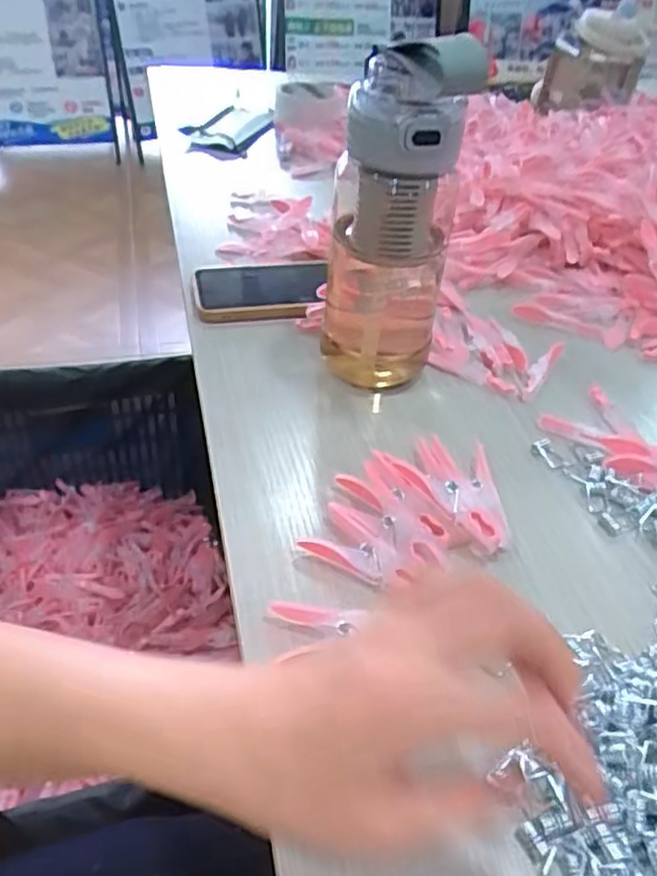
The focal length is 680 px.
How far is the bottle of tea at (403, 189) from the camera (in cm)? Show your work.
Opposite edges: (432, 37), (356, 387)
Actual span ~ 23.2 cm
Span in the image = sqrt((432 - 356)**2 + (387 - 37)**2) = 358 px
Depth = focal length * actual span / span in the image = 680 * 23.2 / 358 = 44.1 cm
